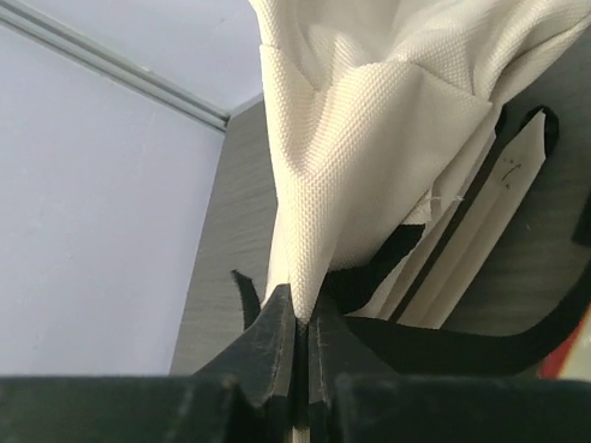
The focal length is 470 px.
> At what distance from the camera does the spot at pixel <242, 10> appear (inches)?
23.4 inches
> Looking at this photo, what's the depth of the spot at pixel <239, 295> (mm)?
574 millimetres
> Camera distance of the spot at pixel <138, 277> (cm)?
71.9 centimetres
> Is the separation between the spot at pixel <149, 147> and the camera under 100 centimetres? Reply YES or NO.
YES
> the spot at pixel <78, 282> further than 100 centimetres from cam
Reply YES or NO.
NO
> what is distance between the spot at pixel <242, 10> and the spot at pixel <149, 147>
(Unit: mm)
277 millimetres
